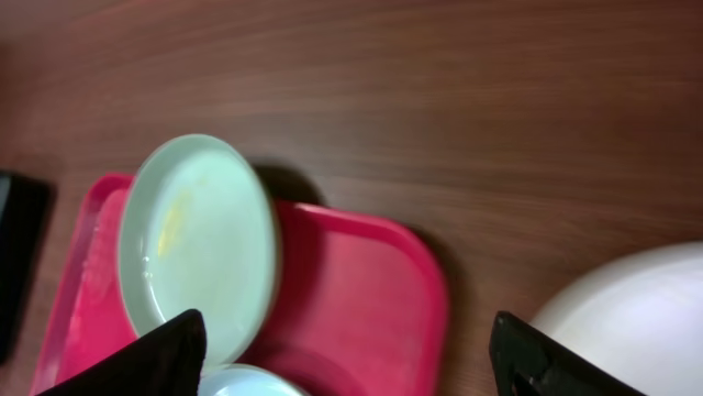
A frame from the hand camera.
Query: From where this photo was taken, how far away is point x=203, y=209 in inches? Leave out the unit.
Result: 11.8
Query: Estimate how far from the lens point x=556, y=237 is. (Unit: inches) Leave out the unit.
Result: 7.5
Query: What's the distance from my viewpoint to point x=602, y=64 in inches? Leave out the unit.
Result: 7.7
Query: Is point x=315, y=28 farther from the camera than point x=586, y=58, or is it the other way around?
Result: point x=315, y=28
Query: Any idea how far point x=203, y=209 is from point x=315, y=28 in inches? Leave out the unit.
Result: 7.1
